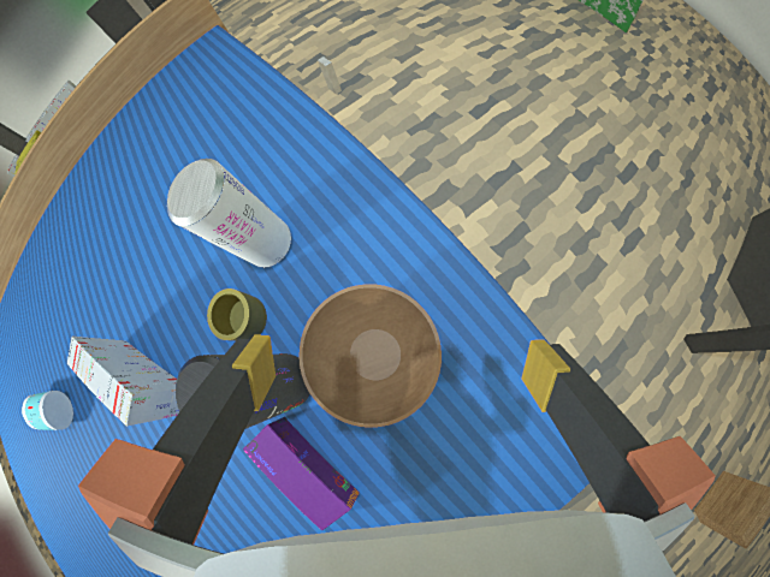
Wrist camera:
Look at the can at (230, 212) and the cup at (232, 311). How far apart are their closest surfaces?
30 millimetres
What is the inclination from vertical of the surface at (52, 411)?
0 degrees
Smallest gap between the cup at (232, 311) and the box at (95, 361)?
85 millimetres
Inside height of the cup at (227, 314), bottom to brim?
33 millimetres
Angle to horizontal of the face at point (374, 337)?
0 degrees
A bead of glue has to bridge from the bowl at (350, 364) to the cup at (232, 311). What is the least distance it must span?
56 millimetres
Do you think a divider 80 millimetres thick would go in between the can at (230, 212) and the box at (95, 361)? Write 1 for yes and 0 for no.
1
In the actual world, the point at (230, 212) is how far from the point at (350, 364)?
166 millimetres
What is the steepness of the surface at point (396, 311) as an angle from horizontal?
49 degrees
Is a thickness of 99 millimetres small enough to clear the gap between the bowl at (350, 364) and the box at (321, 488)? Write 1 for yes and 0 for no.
0
